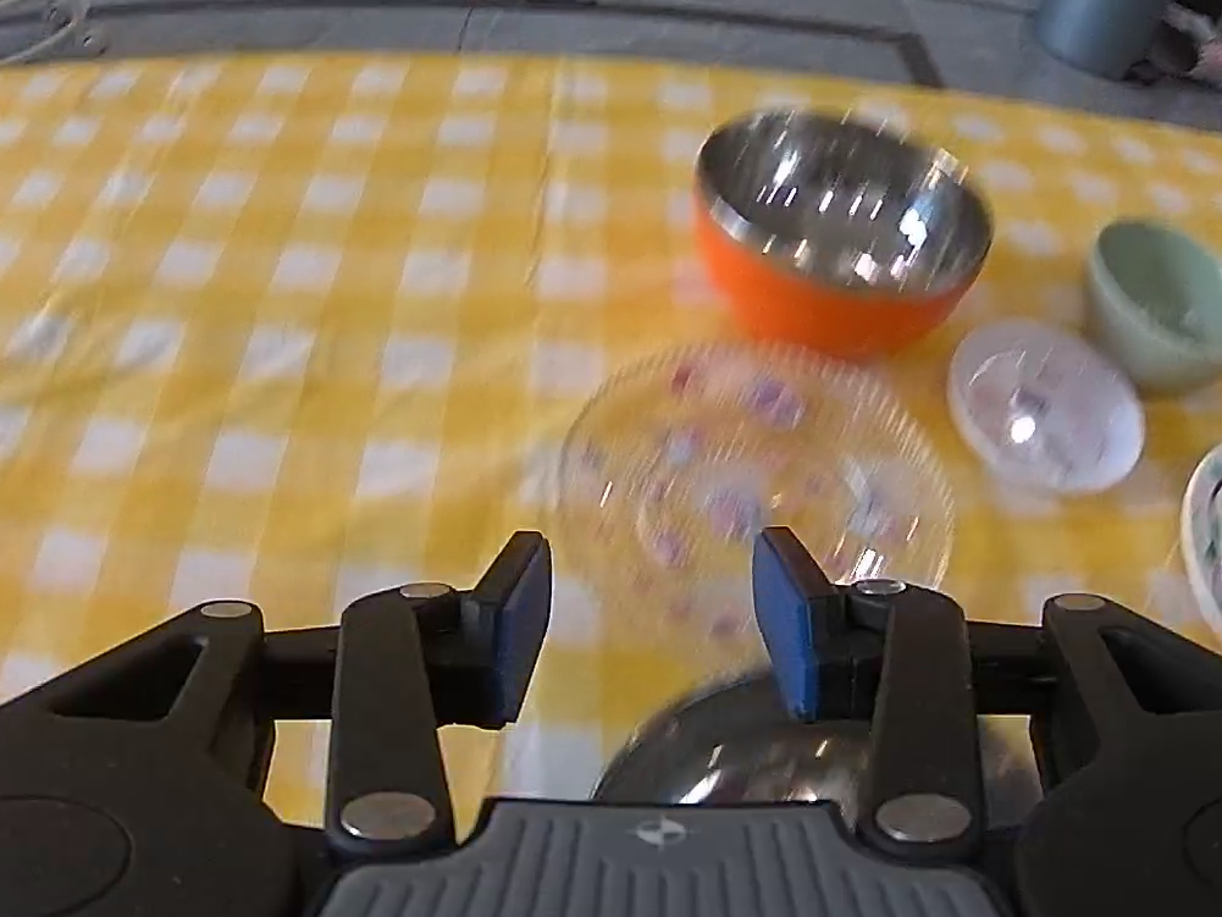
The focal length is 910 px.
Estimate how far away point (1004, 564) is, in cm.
31.6
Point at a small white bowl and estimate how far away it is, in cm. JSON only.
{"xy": [1046, 408], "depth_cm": 37.1}
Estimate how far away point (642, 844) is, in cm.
5.8
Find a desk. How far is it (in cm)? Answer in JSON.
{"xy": [106, 314], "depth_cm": 35.4}
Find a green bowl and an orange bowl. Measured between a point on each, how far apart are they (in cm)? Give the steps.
Green bowl: at (1175, 302), depth ≈ 40.0 cm
Orange bowl: at (839, 235), depth ≈ 38.2 cm
Gap in the image plane ≈ 18.1 cm
Depth gap = 40.0 - 38.2 = 1.8 cm
Straight-line distance = √(gap in the image plane² + depth gap²) = √(18.1² + 1.8²) = 18.2 cm
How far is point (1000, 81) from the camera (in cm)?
139.6
